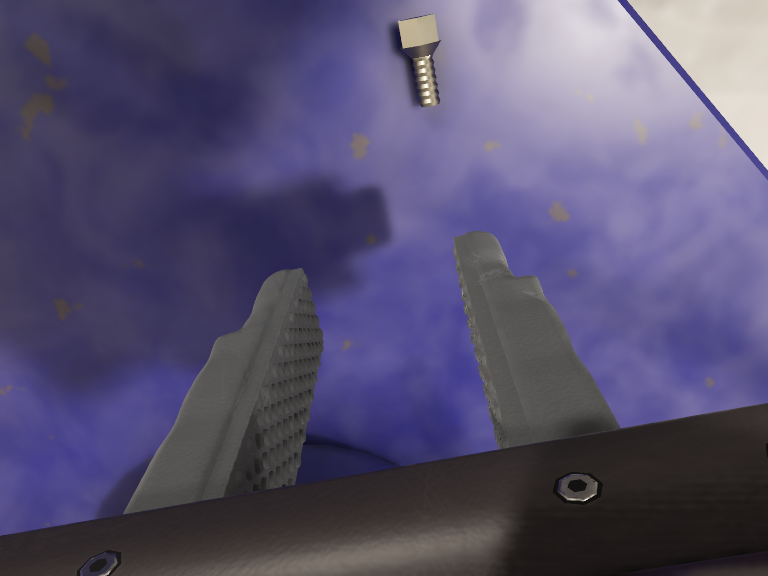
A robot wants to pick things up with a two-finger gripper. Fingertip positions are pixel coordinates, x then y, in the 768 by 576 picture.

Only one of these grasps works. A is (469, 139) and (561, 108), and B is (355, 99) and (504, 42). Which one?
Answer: B

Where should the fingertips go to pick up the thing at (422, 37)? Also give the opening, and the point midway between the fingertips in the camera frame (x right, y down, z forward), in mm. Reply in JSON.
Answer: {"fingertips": [[378, 73], [473, 46]], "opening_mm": 35, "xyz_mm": [15, -82, 241]}

